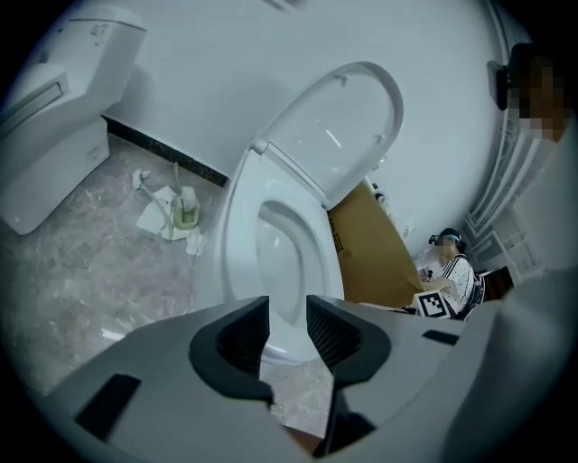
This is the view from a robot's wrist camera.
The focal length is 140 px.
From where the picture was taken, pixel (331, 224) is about 57.0 cm away.
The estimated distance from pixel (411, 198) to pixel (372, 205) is 105.3 cm.
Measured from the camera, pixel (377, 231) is 42.6 cm away.
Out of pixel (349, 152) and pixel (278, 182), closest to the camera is pixel (278, 182).
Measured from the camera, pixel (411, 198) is 102.5 cm away.
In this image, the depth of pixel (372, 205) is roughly 46.7 cm.
